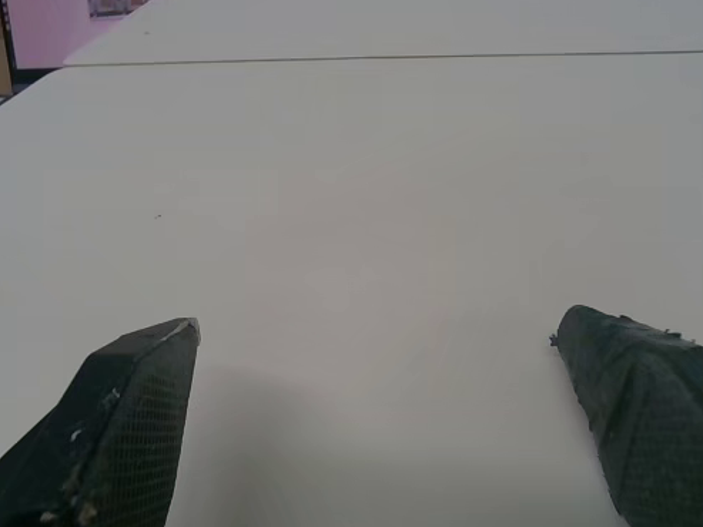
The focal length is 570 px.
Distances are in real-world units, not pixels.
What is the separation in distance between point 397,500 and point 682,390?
4.7 cm

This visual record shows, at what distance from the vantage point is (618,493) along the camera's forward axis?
7.9cm

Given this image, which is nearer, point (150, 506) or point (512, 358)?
point (150, 506)

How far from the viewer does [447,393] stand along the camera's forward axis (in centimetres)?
10.6

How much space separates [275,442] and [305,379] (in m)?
0.015

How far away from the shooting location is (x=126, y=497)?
6.5 centimetres

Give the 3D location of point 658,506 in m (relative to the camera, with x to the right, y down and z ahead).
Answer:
(0.039, 0.031, 0.071)

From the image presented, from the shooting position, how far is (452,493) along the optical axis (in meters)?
0.092

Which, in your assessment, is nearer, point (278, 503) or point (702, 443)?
point (702, 443)

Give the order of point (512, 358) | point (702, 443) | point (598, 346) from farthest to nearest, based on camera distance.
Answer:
point (512, 358) > point (598, 346) > point (702, 443)

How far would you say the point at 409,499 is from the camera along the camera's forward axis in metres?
0.092

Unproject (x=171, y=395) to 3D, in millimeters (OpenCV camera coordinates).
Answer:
(-27, 20, 82)

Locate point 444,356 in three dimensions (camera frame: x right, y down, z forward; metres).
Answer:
(0.018, 0.019, 0.112)

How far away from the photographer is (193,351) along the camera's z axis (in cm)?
9.2

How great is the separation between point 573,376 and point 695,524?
0.112 feet

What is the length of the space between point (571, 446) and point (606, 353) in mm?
21

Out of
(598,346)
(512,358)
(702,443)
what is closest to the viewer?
(702,443)

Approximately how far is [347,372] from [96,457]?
2.34 inches

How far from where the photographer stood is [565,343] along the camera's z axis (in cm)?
9.9

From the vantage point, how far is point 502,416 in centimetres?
10.1

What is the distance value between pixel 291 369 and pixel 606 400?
0.059 meters

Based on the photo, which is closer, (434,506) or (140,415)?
(140,415)

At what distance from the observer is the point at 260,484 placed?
9.5 centimetres
